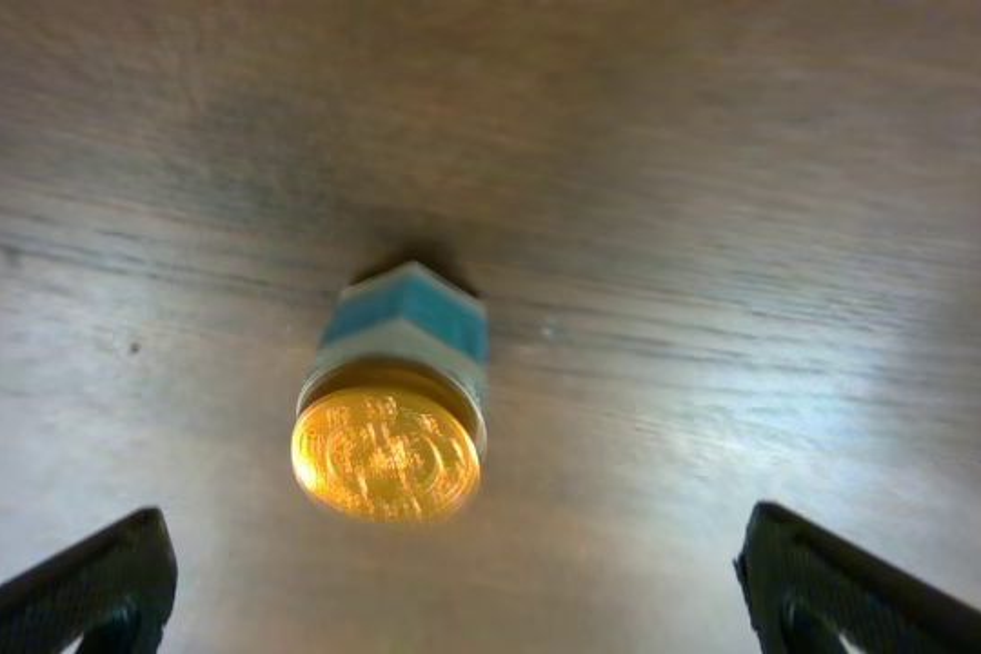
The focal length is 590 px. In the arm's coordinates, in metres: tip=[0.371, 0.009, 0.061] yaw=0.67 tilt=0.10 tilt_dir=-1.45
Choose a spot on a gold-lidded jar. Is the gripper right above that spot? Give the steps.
Gold-lidded jar: at (391, 426)
Going straight down, the gripper lands at: (464, 448)
Offset right in the picture ≈ -0.014 m
Offset up in the picture ≈ 0.006 m
Picture right, in the arm's axes = (cos(yaw), sin(yaw)) = (cos(0.67), sin(0.67)) = (0.784, 0.621)
Picture up, in the arm's axes = (-sin(yaw), cos(yaw)) = (-0.621, 0.784)
Move = offset right × picture right + offset up × picture up = -0.014 × (0.784, 0.621) + 0.006 × (-0.621, 0.784) = (-0.015, -0.004) m
Target = tip + move = (0.371, 0.009) + (-0.015, -0.004) = (0.356, 0.005) m
Distance to move = √((-0.015)² + (-0.004)²) = 0.016 m
Lined up (within 0.02 m)? 0.016 < 0.02, so yes
